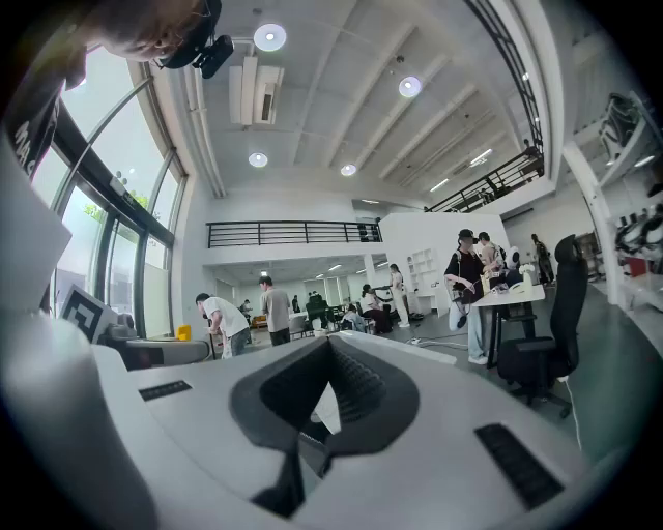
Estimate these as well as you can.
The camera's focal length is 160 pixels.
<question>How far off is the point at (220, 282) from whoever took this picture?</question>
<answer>487.2 cm</answer>
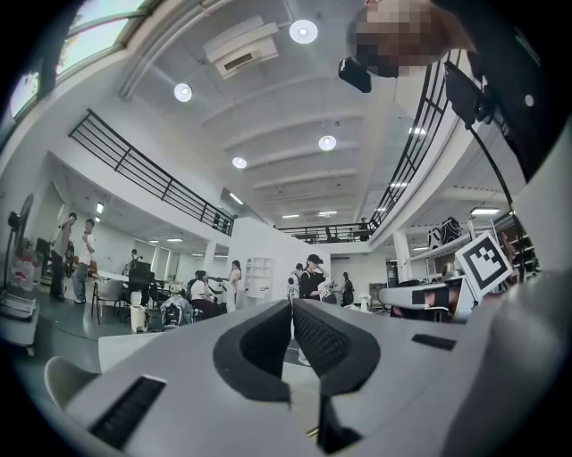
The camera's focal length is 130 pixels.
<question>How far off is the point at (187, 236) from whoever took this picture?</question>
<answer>452.4 cm</answer>
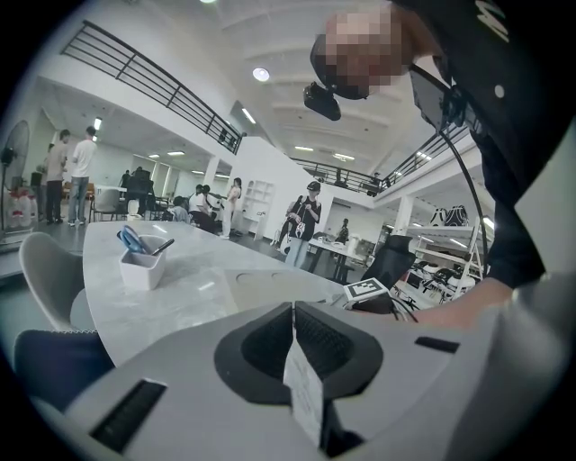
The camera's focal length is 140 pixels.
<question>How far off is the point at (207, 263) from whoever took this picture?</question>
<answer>43.6 cm</answer>
